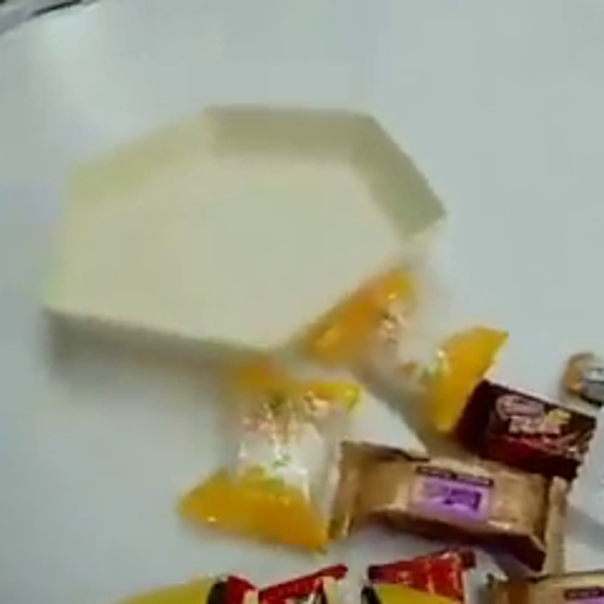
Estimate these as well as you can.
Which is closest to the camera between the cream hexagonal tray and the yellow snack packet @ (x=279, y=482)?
The yellow snack packet

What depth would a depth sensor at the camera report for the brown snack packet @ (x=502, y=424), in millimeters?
Around 190 mm

